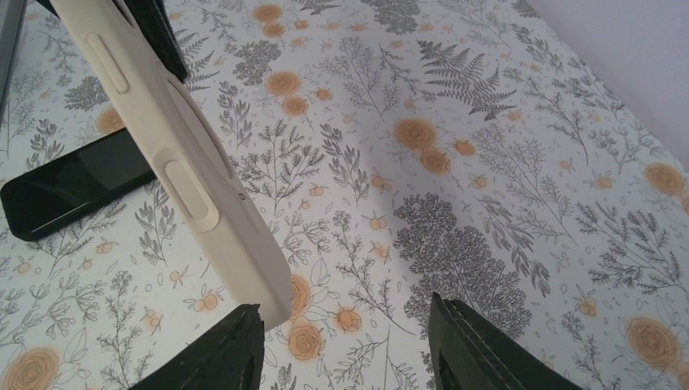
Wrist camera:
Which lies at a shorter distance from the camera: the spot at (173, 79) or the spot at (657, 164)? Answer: the spot at (173, 79)
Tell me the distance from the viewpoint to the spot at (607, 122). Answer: 0.40 m
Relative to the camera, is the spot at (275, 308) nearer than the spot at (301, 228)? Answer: yes
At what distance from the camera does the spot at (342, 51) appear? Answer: 0.46 m
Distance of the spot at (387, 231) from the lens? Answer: 0.33 m
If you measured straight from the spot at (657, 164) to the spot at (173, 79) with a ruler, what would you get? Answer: 0.47 m
